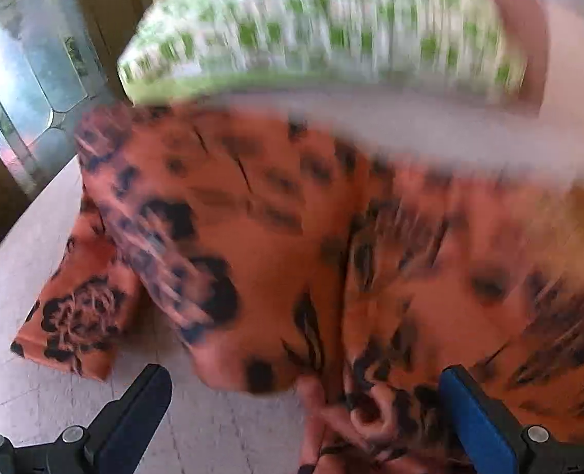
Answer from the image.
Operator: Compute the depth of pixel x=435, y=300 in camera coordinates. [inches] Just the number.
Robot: 6.0
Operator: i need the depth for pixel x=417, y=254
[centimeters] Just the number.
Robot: 17.3
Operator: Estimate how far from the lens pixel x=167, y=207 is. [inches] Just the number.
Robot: 5.0
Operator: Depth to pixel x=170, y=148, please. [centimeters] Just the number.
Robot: 15.0
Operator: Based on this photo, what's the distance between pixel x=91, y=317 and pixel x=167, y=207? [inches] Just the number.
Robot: 3.9
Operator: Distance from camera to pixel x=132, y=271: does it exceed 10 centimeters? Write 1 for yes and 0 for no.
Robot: 1
